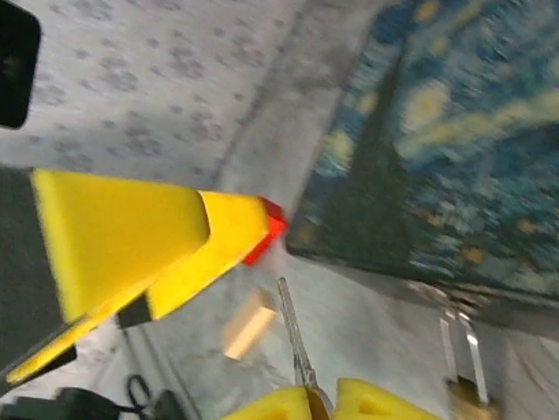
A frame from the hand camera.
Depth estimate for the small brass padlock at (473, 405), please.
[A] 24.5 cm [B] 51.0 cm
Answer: A
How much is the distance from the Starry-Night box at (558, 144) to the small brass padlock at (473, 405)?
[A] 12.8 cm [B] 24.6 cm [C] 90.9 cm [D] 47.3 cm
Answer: A
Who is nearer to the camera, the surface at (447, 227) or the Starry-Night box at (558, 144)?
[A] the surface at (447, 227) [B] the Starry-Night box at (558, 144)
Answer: B
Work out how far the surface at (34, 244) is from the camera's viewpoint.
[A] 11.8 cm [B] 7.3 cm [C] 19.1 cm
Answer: A
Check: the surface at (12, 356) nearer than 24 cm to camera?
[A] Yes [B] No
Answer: A
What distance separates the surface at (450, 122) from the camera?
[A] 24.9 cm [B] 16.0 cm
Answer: A
